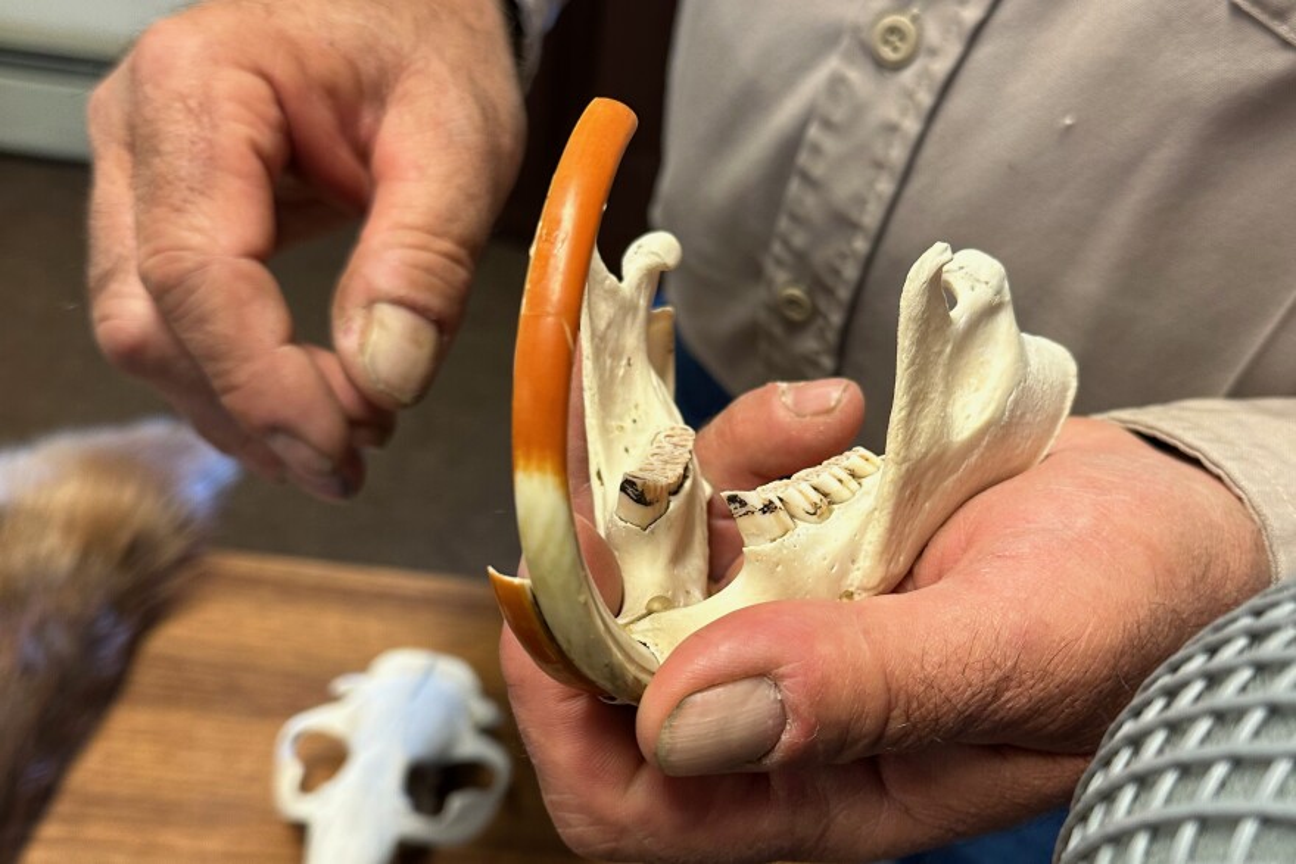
The tooth row seen at 800,496 to the lower jaw bone seen at 660,480, how far?
21 mm
From where this photo was taken, how far away is point 844,103?
275 mm
Quick one: the curved incisor seen at 541,426 or the lower jaw bone seen at 660,480, which is farther out from the camera?
the lower jaw bone
is the tooth row seen at 800,496 more distant from the lens than point 1149,387
nope
